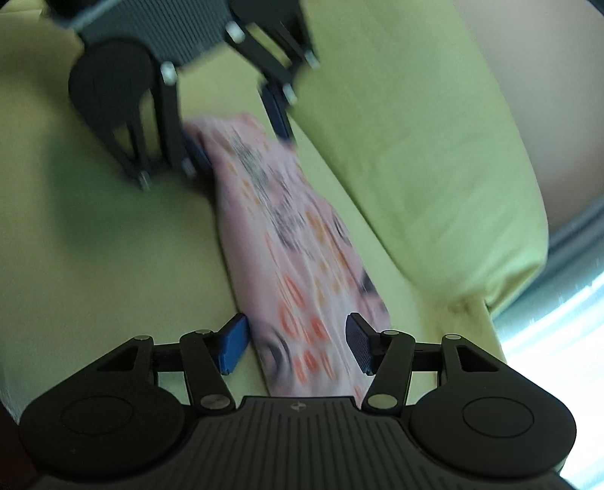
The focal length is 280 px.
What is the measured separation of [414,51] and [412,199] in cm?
29.4

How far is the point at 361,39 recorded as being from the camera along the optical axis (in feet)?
1.292

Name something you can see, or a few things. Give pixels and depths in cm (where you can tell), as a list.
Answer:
- folded pink patterned garment (295, 241)
- green bedsheet (94, 245): 10.9 cm

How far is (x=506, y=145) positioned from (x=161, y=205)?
61.8cm

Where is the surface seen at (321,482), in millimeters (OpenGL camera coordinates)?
(4, -37, -34)

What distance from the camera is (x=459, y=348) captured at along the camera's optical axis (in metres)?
0.080

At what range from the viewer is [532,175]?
18.07 inches

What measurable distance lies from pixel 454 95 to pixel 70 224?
1.896ft

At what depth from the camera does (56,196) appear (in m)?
0.097

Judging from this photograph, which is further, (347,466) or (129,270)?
(129,270)

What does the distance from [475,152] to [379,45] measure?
0.277 m

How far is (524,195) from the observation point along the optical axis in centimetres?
48.5

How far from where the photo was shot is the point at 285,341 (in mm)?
156

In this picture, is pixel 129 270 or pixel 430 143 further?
pixel 430 143

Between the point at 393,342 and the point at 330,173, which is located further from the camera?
the point at 330,173

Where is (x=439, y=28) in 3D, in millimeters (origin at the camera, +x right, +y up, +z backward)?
(265, 417, -352)

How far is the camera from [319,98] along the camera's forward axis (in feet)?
1.481

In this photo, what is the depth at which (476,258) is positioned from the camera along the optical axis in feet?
1.900
